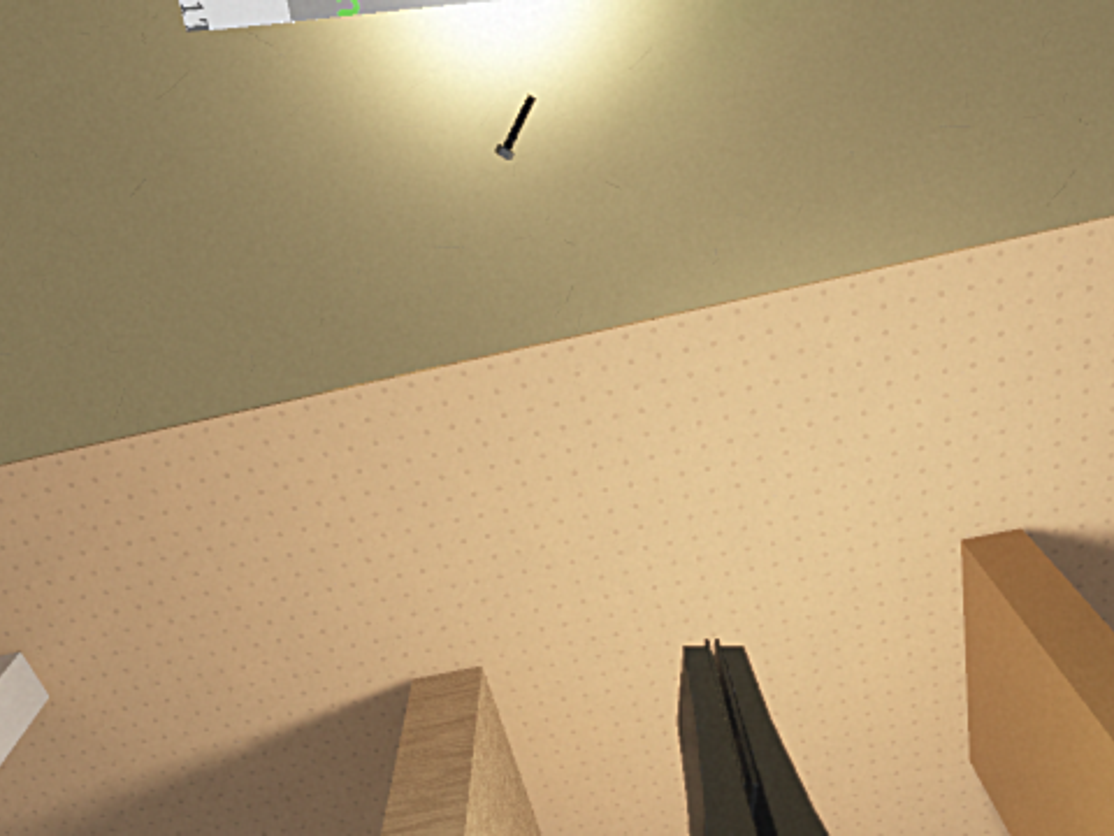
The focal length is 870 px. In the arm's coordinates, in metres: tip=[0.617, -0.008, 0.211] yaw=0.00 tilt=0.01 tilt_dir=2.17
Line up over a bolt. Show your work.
Bolt: pixel (516, 128)
Spot straight below the gripper: (604, 233)
Gap right in the picture ≈ -0.042 m
Gap up in the picture ≈ 0.049 m
Picture right, in the arm's axes = (cos(yaw), sin(yaw)) = (cos(0.00), sin(0.00)) = (1.000, 0.000)
Picture up, in the arm's axes = (-sin(yaw), cos(yaw)) = (0.000, 1.000)
Move = gap right × picture right + gap up × picture up = -0.042 × (1.000, 0.000) + 0.049 × (0.000, 1.000) = (-0.042, 0.049) m
New position = tip + move = (0.617, -0.008) + (-0.042, 0.049) = (0.575, 0.041) m
Length of the move = √((-0.042)² + 0.049²) = 0.065 m
Lined up before moving (within 0.02 m)? 0.065 ≥ 0.02, so no
